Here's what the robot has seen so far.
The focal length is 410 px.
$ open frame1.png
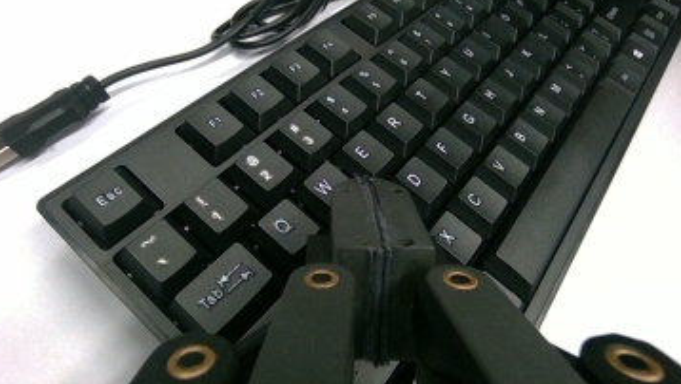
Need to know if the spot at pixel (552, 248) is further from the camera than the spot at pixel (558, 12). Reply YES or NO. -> NO
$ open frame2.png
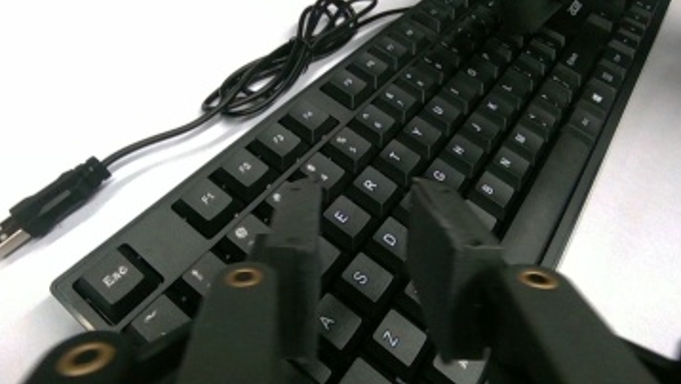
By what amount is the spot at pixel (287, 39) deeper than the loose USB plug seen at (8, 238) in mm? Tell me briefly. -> The gap is 98 millimeters.
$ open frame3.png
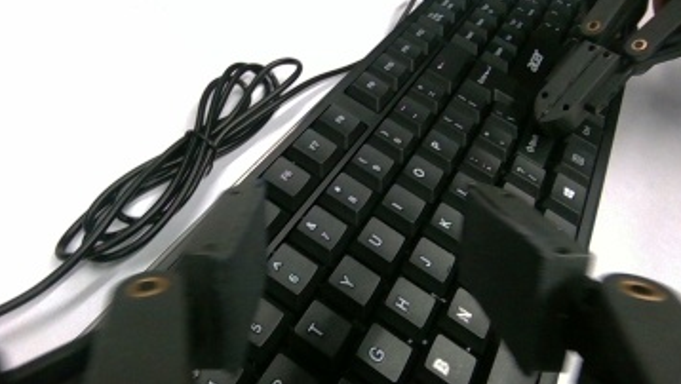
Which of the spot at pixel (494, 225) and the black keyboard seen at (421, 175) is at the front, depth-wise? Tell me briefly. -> The spot at pixel (494, 225), I think.
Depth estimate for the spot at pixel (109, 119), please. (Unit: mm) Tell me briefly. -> It's roughly 178 millimeters from the lens.
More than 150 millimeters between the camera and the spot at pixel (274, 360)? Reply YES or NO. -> NO
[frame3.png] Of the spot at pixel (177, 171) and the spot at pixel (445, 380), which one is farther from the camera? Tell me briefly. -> The farther one is the spot at pixel (177, 171).
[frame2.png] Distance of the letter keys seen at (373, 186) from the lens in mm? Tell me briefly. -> About 160 millimeters from the camera.
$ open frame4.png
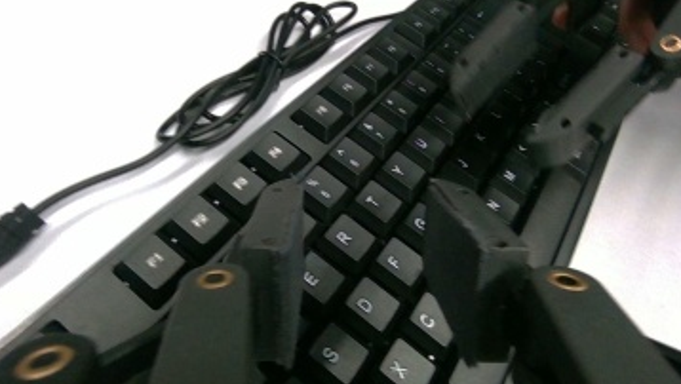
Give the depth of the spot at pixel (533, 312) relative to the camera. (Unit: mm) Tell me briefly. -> The spot at pixel (533, 312) sits about 66 millimeters away.
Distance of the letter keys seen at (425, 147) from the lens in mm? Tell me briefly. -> Roughly 173 millimeters from the viewpoint.
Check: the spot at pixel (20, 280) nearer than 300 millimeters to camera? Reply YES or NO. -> YES
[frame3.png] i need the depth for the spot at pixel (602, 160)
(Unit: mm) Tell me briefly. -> I'd estimate 206 millimeters.
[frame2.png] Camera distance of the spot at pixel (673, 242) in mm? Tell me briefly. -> The spot at pixel (673, 242) sits about 196 millimeters away.
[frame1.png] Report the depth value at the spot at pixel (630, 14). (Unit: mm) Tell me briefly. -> I'd say 224 millimeters.
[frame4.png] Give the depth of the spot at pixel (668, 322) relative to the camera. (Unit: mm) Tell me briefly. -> Looks like 177 millimeters.
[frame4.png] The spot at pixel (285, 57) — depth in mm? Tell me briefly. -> The depth is 198 millimeters.
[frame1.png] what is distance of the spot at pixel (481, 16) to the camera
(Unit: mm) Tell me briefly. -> 196 millimeters or so.
